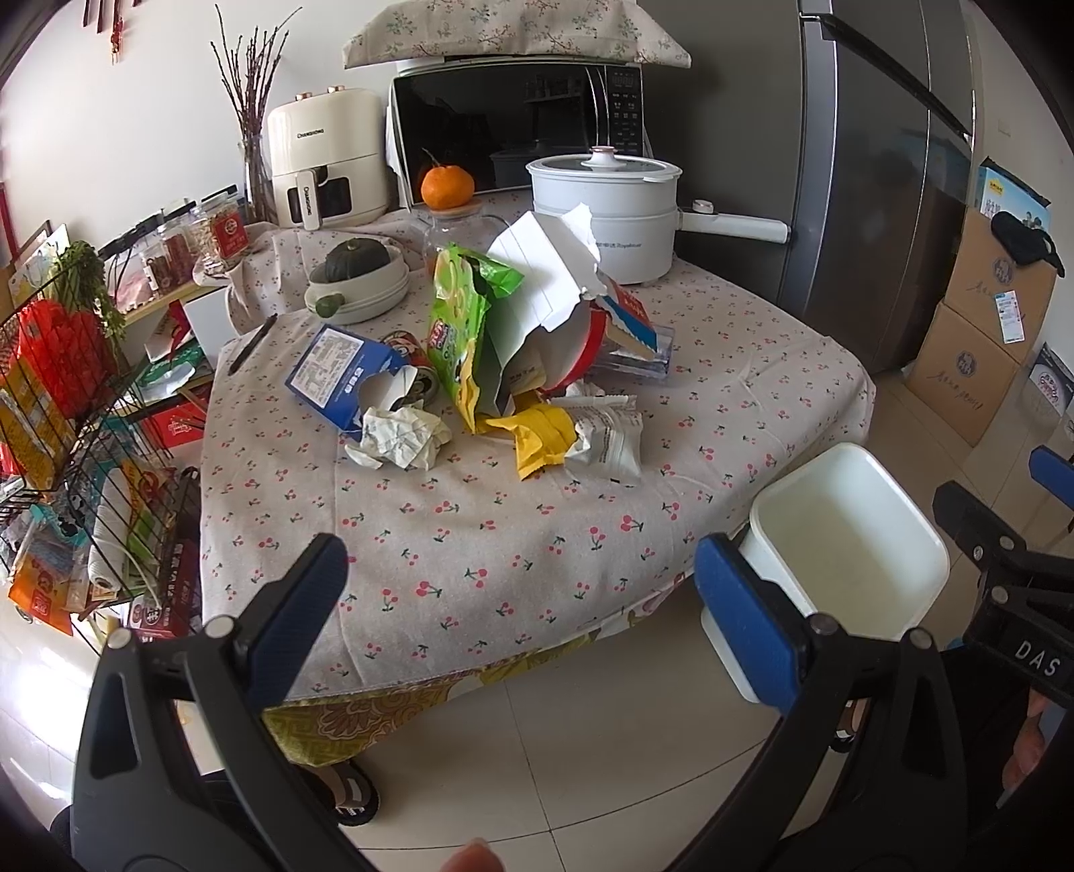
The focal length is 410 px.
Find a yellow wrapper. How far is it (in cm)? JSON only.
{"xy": [538, 437], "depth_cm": 31.1}
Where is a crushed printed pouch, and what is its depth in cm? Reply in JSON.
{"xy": [608, 437], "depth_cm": 31.0}
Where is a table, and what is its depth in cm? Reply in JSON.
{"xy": [511, 537], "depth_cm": 28.2}
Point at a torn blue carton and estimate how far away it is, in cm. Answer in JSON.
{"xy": [336, 373], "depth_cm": 38.4}
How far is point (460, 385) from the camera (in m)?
0.364
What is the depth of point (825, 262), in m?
0.515
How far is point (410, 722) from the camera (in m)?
0.425
